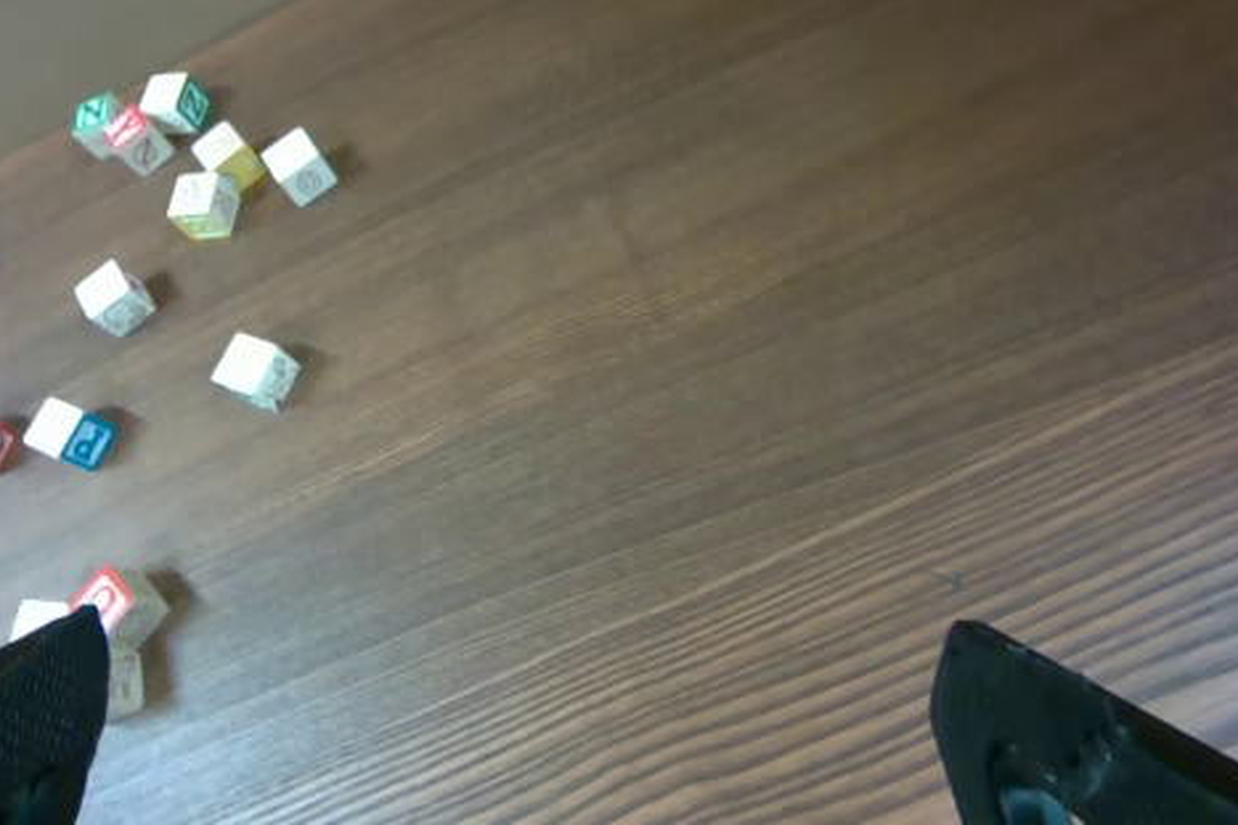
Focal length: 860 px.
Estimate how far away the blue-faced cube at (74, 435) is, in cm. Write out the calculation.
Actual span ≈ 4.3 cm
Edge pixels: (36, 417), (107, 452)
Span in pixels = √((107 − 36)² + (452 − 417)²) = 79 px
Depth = focal length × actual span ÷ span in pixels = 860 × 4.3 ÷ 79 = 46.8 cm
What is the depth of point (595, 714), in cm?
37.3
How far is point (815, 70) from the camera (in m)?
0.489
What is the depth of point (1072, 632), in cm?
33.8
